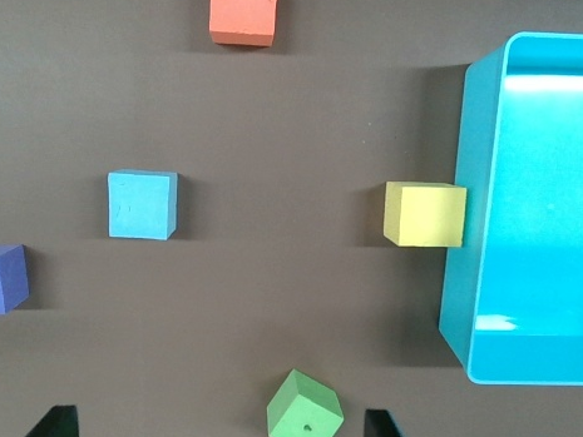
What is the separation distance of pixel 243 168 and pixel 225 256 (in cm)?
10.0

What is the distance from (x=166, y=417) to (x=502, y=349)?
39.7cm

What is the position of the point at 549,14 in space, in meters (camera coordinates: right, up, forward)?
(0.267, 0.211, 0.530)

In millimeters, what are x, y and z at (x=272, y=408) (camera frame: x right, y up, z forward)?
(-22, -223, 555)

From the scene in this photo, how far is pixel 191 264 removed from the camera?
54.2cm

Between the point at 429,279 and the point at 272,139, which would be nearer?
the point at 272,139

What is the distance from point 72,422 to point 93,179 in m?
0.421

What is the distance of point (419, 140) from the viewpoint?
1.773 feet

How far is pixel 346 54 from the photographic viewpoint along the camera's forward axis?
1.703 ft

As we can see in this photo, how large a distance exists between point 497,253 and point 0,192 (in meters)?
0.560

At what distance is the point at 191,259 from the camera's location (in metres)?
0.541

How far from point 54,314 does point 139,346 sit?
105 mm

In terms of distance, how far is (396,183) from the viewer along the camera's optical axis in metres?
0.531

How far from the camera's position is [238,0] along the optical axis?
44.8 cm

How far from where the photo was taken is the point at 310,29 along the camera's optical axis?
0.512 m

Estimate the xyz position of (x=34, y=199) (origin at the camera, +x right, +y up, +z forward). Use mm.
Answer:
(-283, 21, 515)

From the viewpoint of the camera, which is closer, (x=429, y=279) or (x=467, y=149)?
(x=467, y=149)

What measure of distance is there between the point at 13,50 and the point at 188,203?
239mm

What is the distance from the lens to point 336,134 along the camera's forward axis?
0.532m

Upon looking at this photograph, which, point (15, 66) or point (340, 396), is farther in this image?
point (340, 396)

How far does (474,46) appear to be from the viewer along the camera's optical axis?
52.9 centimetres
